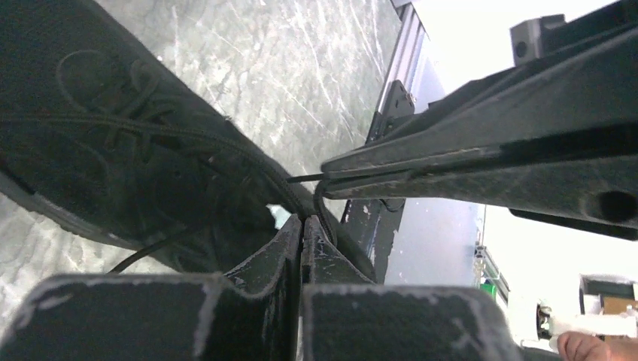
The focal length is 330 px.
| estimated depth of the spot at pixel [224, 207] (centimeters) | 18 |
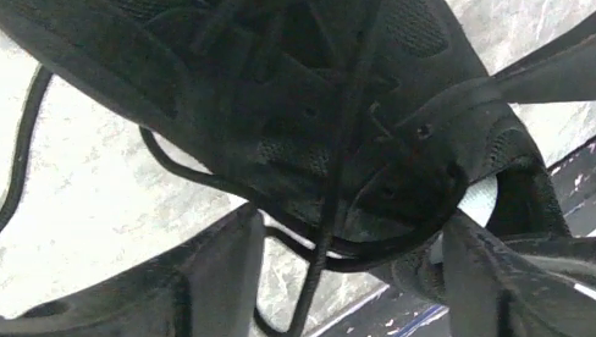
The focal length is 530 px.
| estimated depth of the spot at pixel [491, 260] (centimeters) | 10 |
